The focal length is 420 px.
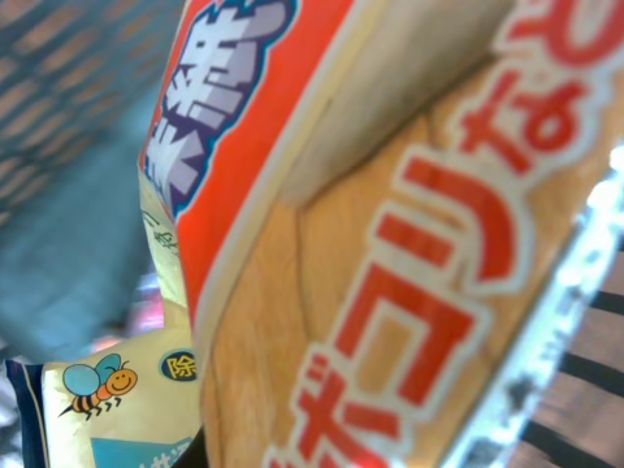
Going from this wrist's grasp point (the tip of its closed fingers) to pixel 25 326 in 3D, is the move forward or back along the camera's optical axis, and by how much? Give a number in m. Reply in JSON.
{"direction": "forward", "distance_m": 0.189}

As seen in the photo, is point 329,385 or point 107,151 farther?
point 107,151

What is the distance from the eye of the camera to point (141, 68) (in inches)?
10.19

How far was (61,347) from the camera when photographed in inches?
11.51

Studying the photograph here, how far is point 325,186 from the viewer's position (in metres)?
0.068

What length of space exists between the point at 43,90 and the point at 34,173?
77 mm

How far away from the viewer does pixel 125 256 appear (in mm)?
306

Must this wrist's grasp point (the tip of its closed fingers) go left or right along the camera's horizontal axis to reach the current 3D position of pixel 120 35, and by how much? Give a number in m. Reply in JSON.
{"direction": "left", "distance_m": 0.093}

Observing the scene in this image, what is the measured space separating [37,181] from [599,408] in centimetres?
32.2

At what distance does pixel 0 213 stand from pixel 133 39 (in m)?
0.138

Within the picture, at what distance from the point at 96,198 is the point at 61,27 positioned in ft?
0.497

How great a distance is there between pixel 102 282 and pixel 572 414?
29.2 cm

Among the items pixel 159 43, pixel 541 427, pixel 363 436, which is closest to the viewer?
pixel 363 436

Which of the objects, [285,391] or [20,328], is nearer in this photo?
[285,391]

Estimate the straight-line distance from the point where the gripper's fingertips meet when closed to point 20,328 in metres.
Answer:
0.276

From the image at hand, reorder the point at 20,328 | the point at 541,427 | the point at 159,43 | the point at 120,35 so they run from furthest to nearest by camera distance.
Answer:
the point at 20,328 → the point at 159,43 → the point at 120,35 → the point at 541,427

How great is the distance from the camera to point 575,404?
0.603 feet

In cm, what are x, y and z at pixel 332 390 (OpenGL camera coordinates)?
(0.3, -2.3, -6.1)

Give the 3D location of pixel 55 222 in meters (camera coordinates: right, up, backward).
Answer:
(-0.184, 0.008, -0.290)

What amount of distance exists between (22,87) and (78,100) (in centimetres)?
4.9

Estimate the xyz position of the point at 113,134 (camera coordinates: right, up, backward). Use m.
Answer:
(-0.143, 0.072, -0.295)

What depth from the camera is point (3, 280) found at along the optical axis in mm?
279

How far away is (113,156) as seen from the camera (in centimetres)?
30.1

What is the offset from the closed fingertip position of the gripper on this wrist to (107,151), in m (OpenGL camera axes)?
(-0.142, 0.094, -0.202)

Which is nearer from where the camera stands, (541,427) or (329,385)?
(329,385)

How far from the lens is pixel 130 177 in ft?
1.004

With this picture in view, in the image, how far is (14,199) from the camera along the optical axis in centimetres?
25.3
